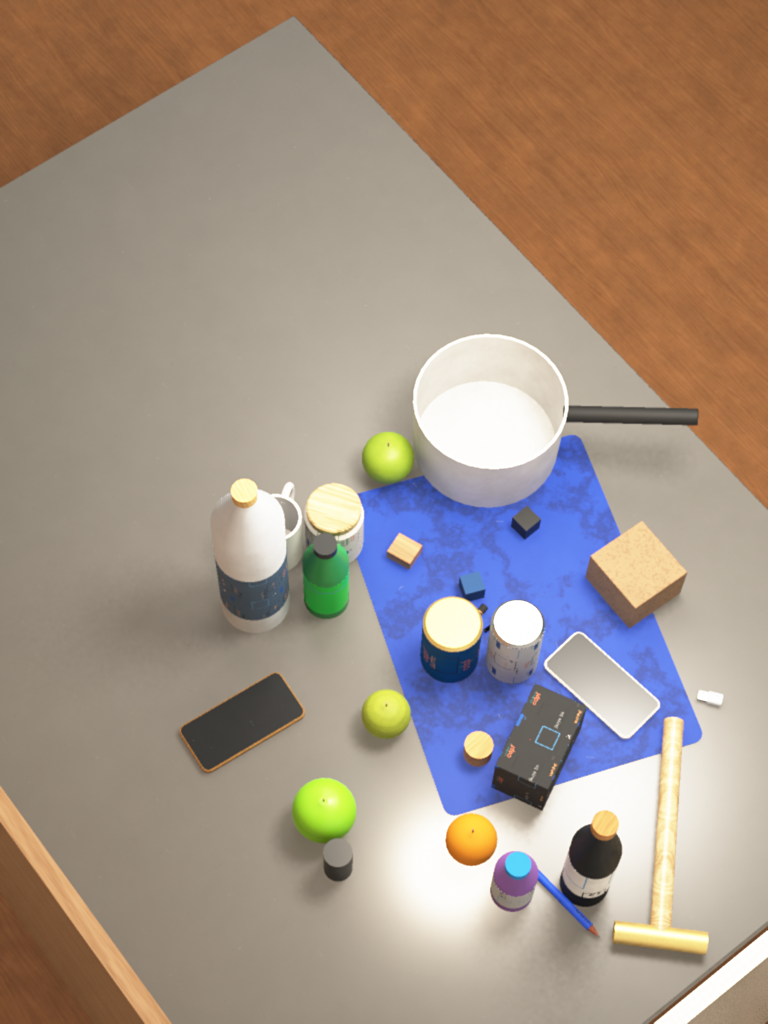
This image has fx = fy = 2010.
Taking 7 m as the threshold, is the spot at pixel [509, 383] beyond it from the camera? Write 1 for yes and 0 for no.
0
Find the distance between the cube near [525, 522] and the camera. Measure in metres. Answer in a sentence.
It's 2.62 m away.
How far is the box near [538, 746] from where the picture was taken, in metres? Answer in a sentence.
Its depth is about 2.43 m.
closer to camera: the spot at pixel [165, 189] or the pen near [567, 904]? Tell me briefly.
The pen near [567, 904], it seems.
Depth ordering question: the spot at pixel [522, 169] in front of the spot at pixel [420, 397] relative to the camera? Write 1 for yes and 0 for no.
0
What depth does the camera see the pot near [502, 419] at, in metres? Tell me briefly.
2.72 m.
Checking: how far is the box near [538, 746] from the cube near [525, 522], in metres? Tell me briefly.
roughly 0.33 m
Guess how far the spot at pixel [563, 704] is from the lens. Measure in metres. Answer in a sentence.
The spot at pixel [563, 704] sits about 2.45 m away.
